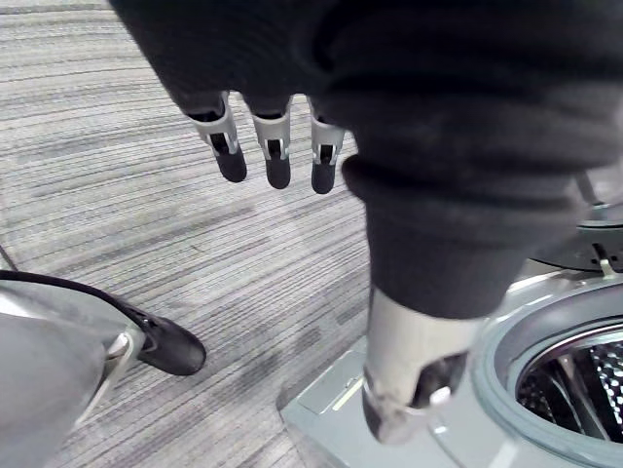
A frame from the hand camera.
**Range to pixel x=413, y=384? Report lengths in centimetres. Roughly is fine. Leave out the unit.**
7

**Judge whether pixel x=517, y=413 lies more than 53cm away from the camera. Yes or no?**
no

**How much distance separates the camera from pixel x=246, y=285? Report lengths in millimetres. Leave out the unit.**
563

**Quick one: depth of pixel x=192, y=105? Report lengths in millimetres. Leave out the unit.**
89

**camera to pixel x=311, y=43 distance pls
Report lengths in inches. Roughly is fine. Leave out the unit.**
2

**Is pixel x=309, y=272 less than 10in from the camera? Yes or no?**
no

